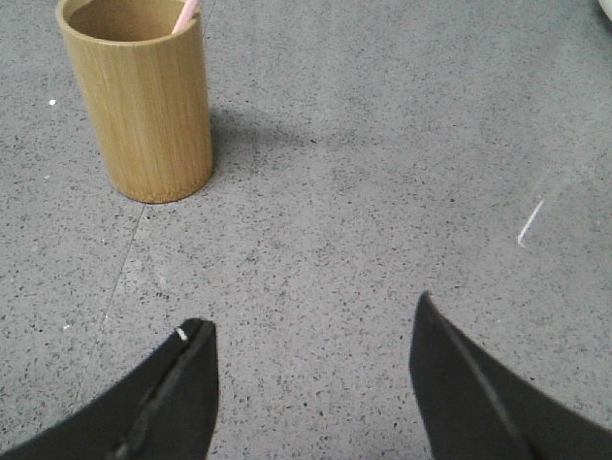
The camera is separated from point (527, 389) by 3.1 inches.
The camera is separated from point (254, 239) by 13.7 inches.
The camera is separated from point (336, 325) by 12.2 inches.
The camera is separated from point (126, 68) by 10.6 inches.
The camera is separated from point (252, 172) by 15.3 inches.
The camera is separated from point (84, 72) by 11.0 inches.
